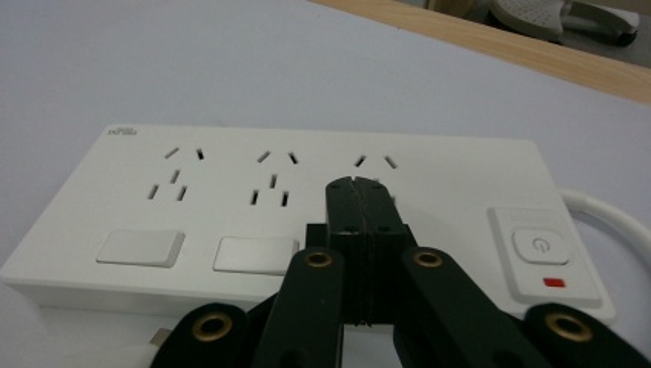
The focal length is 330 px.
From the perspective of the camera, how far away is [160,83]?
0.235 metres

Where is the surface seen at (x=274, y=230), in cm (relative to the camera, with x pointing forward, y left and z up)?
(12.7, 1.9, -1.8)

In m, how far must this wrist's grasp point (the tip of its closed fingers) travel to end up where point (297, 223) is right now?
0.027

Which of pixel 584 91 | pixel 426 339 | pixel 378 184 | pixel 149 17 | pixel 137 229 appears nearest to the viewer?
pixel 426 339

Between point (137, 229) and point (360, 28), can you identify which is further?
point (360, 28)

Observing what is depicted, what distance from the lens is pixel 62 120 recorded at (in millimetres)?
209

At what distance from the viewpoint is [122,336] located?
12.5cm

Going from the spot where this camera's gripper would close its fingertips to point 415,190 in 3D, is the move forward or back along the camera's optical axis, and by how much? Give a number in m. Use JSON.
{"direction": "forward", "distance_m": 0.025}

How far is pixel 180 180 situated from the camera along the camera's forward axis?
0.473ft

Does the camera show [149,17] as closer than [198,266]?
No

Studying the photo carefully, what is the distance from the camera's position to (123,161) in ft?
0.499

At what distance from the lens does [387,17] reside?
341 millimetres

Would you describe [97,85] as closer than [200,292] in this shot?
No

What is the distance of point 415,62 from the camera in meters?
0.247

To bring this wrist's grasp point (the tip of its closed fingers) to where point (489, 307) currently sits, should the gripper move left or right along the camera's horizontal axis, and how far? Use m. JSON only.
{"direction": "right", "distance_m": 0.019}

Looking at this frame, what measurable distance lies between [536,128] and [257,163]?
166mm

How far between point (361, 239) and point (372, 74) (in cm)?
18.5

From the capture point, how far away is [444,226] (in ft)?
0.415

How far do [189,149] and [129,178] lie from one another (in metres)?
0.028

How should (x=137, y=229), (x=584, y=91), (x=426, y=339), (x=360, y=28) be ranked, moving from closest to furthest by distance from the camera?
(x=426, y=339), (x=137, y=229), (x=584, y=91), (x=360, y=28)

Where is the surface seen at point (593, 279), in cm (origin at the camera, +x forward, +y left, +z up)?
(11.2, -9.1, -3.3)

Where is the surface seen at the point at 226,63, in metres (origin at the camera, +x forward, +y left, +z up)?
(0.250, 0.074, 0.090)

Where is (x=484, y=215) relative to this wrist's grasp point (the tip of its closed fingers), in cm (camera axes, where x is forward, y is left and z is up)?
(1.7, -5.3, -0.6)

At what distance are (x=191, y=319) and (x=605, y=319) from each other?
0.123m

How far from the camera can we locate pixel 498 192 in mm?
137

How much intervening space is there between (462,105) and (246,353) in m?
0.204

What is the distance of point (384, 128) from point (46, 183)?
0.188m
